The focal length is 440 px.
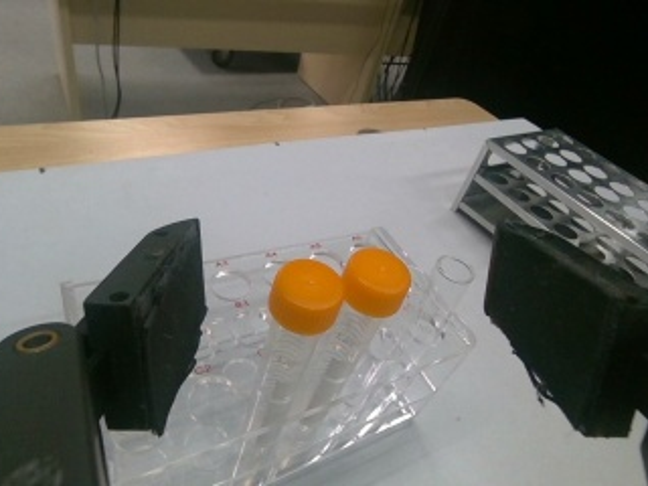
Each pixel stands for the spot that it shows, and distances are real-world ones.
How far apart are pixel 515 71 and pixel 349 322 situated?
127.7cm

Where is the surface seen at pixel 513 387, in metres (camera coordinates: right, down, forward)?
(0.115, 0.088, 0.273)

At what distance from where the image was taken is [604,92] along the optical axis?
101.6 cm

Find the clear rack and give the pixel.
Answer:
(278, 403)

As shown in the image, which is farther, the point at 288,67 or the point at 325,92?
the point at 288,67

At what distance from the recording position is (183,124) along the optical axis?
44.5 centimetres

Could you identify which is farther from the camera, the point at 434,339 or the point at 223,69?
the point at 223,69

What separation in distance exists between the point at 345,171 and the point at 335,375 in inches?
10.86

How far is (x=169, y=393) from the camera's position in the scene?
76mm

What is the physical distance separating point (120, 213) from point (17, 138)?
0.154 metres

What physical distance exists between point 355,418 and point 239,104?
6.298 feet

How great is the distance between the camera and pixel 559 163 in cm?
35.6

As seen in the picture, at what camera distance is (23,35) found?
2007 millimetres

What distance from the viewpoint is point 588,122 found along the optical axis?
1059mm

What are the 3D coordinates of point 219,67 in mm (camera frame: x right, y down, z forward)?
(-533, -893, 2213)

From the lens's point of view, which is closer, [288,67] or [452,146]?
[452,146]

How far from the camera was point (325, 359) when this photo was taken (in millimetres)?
160

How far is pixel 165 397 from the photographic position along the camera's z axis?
0.244ft
